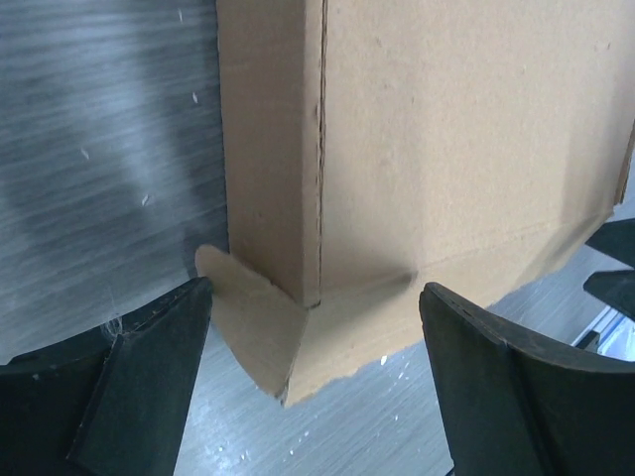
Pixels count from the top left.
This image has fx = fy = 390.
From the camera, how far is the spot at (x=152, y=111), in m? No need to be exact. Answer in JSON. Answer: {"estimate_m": 0.14}
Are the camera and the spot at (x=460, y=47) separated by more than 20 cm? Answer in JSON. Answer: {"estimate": false}
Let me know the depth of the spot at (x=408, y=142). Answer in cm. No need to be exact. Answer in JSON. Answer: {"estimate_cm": 13}
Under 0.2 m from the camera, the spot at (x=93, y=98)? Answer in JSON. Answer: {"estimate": true}
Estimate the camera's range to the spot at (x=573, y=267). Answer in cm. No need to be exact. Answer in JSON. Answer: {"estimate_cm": 42}
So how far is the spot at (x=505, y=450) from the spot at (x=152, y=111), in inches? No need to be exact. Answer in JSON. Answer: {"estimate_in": 6}
